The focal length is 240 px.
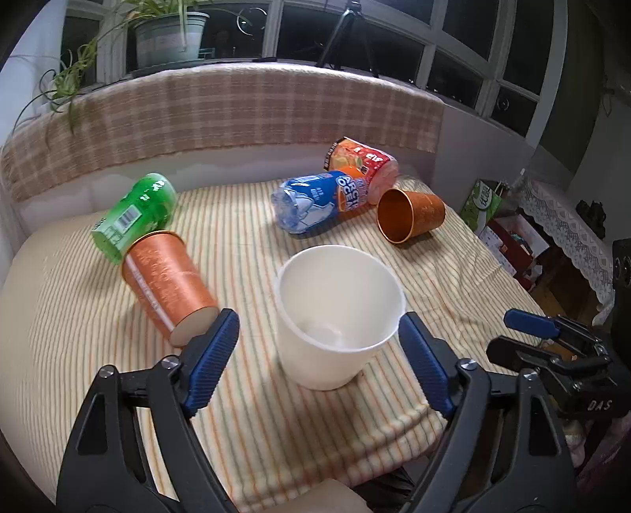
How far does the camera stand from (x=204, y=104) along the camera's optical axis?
27.8cm

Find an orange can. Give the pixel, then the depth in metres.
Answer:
(168,287), 0.155 metres

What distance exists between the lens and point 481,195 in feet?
2.094

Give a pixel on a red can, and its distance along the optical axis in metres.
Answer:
(363,166), 0.324 metres

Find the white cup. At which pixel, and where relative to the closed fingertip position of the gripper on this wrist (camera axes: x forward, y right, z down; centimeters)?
(337,315), offset (5.3, 1.7, 1.6)

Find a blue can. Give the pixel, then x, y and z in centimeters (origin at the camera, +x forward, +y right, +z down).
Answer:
[315, 201], at (27.2, -0.1, -5.5)

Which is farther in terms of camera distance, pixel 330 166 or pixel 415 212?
pixel 330 166

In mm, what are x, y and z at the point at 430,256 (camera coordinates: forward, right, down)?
(301, 153, 8)

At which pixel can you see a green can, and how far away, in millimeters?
(136,215), 220 millimeters

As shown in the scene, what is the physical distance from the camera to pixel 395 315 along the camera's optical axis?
13.3 centimetres

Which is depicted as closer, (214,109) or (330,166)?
(214,109)

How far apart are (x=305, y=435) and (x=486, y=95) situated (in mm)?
2132

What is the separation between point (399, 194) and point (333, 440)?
287 mm

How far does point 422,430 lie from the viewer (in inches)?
5.87

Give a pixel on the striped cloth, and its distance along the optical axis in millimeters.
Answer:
(245, 394), 161 millimeters

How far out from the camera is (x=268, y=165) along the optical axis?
39.3 cm

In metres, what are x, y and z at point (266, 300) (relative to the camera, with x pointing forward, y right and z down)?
(0.229, -0.048, 0.048)

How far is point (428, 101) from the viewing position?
1.292 feet

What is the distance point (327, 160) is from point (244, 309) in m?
0.261

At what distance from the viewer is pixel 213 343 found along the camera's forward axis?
84 mm

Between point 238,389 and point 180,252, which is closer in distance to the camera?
point 238,389

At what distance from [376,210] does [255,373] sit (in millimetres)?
262

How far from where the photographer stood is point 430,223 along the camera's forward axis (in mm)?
299
